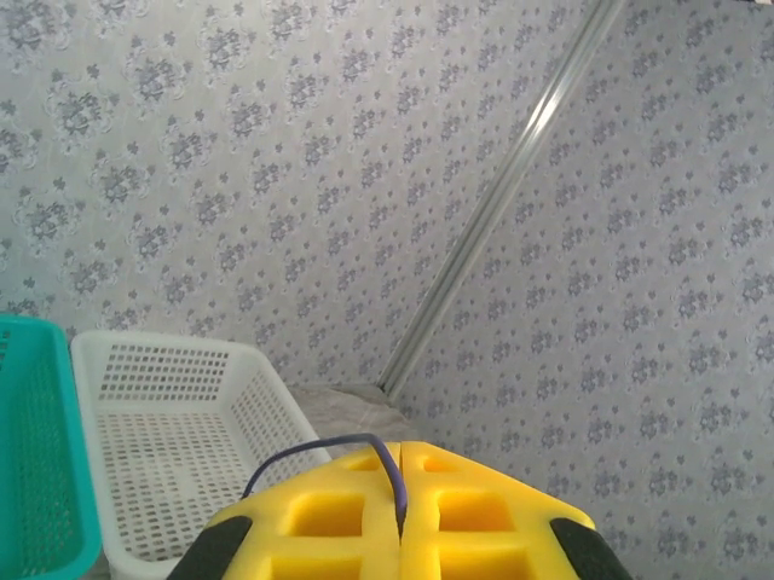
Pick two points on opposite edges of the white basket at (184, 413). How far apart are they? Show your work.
Physical size ≈ 26.2 cm
Opposite edges: (90, 461), (308, 424)
Size in pixels = √((308 − 90)² + (461 − 424)²) = 221 px
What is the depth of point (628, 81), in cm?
84.8
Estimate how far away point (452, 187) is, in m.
0.92
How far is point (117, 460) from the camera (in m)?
0.56
